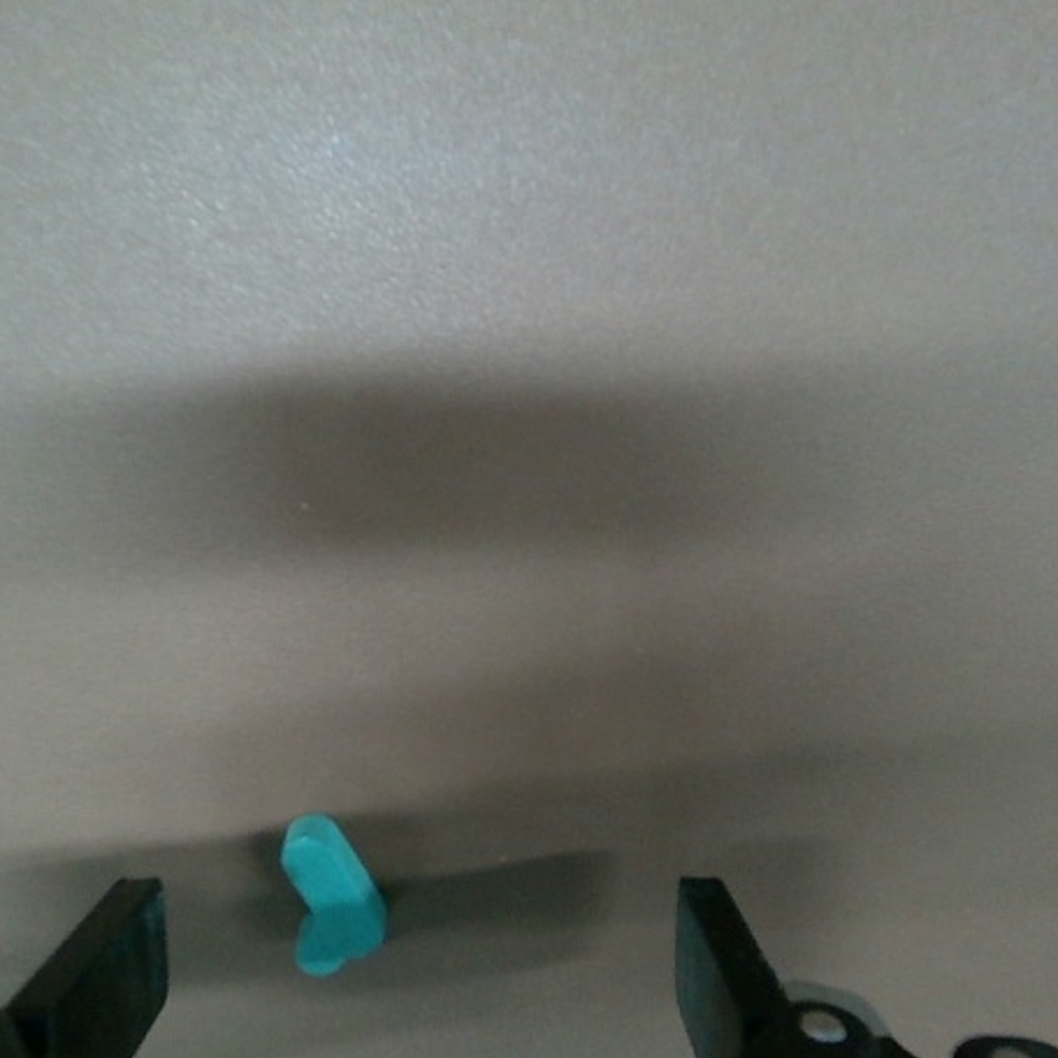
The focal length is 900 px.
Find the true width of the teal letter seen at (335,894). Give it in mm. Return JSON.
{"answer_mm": 13}

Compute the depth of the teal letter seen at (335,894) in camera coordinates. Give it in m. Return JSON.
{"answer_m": 0.152}

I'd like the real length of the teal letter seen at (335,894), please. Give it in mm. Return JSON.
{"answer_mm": 27}

